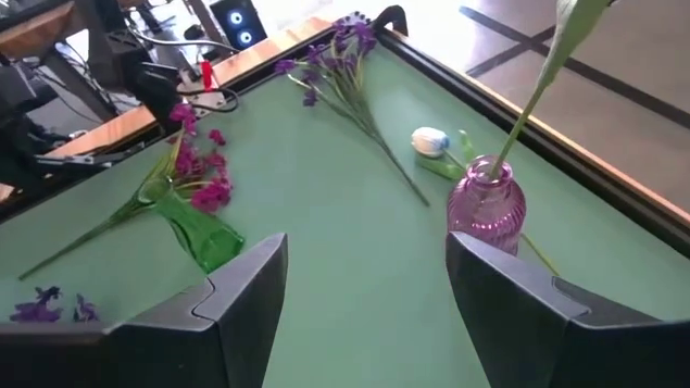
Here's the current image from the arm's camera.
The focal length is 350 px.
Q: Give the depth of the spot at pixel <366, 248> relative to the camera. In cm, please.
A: 38.4
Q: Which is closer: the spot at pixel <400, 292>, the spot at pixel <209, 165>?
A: spot at pixel <400, 292>
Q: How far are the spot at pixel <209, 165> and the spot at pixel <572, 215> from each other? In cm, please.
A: 46.0
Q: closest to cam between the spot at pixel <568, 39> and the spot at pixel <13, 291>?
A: spot at pixel <568, 39>
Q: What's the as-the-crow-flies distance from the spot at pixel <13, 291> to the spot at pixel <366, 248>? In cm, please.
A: 48.2
